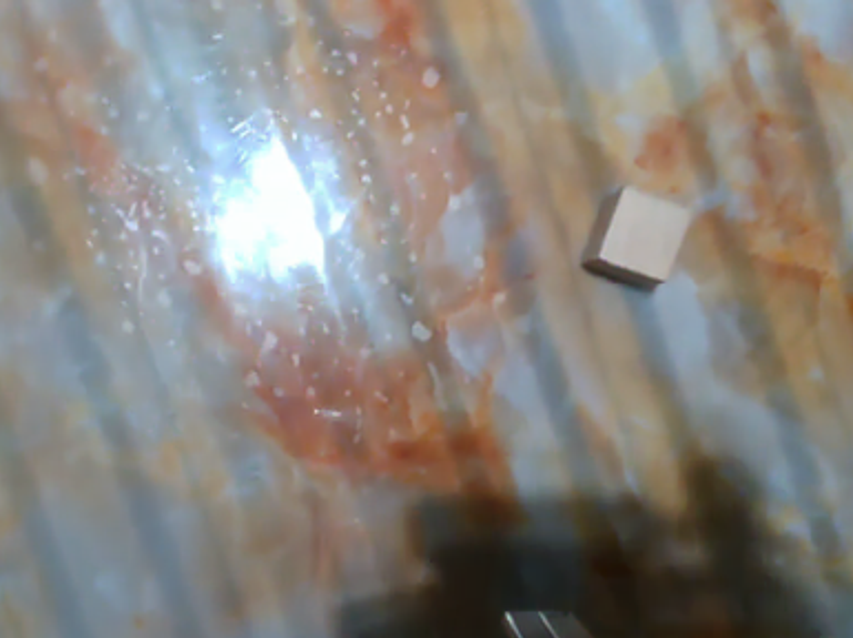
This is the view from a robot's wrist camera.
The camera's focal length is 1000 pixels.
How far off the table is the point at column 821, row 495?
0.0 inches.

